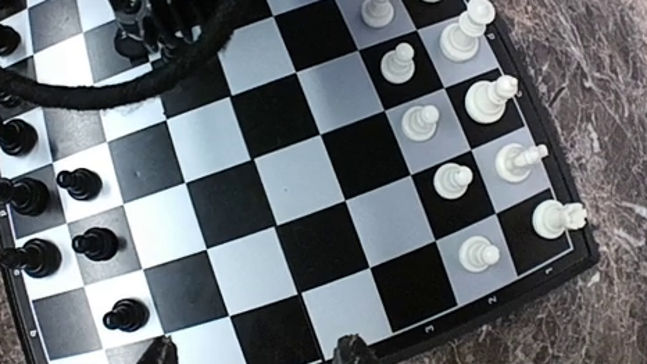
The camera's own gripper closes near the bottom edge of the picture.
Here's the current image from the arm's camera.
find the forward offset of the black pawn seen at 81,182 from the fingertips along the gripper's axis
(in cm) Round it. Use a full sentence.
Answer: The axial distance from the jaws to the black pawn seen at 81,182 is 11 cm.
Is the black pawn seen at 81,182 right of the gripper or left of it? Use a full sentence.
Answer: To bring the tool in line with the black pawn seen at 81,182, nudge it left.
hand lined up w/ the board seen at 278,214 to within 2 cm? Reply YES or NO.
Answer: NO.
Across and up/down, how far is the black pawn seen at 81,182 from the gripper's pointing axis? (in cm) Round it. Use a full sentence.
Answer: To line the gripper up with the black pawn seen at 81,182 in its own frame, it should move 8 cm left and 3 cm down.
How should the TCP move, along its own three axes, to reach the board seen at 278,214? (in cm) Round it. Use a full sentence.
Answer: Using the gripper's own axes, the move from the fingertips to the board seen at 278,214 is 1 cm right, 4 cm down and 11 cm forward.
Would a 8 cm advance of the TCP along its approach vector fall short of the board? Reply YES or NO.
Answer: YES.
